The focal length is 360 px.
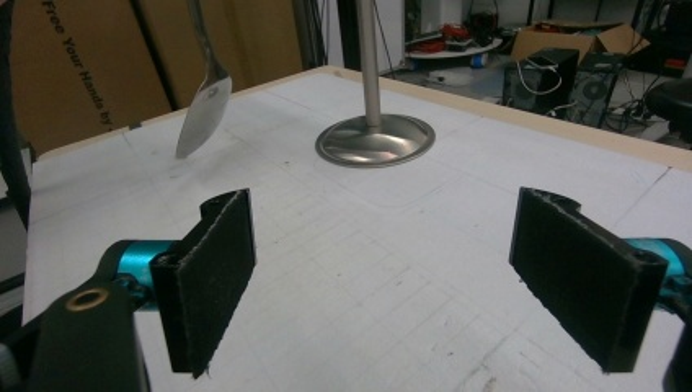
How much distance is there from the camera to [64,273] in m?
0.299

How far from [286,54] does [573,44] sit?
1727 millimetres

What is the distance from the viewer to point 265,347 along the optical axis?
21.9 centimetres

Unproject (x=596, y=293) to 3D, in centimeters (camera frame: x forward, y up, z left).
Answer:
(7.0, -2.0, -5.0)

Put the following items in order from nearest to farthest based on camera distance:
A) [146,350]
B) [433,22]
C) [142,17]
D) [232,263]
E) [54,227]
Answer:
[232,263], [146,350], [54,227], [142,17], [433,22]

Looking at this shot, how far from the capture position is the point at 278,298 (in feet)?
0.821

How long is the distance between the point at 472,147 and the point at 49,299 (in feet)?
1.363

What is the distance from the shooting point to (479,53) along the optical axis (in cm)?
271.7

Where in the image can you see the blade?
[203,106]

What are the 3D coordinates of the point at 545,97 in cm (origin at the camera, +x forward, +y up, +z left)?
(157.9, 44.1, -89.7)

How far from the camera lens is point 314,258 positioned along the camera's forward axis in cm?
27.9

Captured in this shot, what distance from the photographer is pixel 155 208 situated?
1.209ft

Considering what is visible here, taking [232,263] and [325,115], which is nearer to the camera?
[232,263]

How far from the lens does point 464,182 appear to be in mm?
342

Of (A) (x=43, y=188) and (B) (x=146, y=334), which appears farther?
(A) (x=43, y=188)

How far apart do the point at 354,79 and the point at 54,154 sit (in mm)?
498

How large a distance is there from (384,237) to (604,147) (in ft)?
0.861

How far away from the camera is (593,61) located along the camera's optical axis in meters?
1.580
